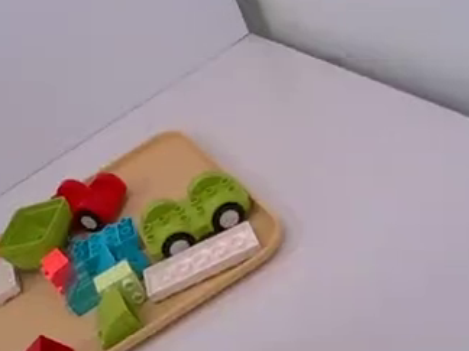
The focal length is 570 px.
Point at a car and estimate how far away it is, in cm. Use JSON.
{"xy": [216, 204], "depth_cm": 47.0}
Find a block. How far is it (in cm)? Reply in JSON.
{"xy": [233, 246], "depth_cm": 44.7}
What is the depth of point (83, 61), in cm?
71.7
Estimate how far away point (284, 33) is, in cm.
74.7
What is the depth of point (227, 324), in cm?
40.8
